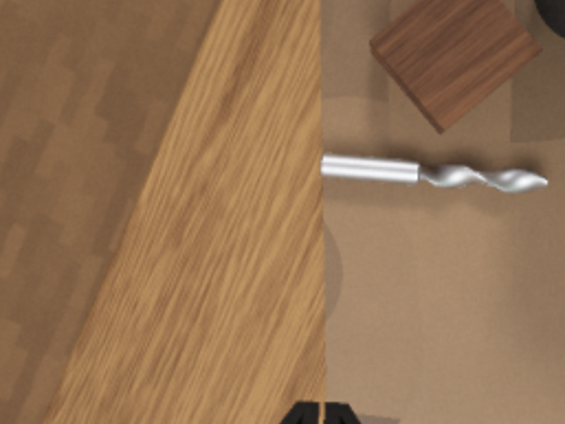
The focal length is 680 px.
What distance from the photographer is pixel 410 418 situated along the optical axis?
1.064 feet

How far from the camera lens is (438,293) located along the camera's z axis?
0.32m

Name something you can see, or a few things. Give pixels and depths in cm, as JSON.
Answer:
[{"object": "block", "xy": [453, 47], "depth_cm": 28.2}]

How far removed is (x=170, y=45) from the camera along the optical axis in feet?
4.24

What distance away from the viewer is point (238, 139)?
332mm
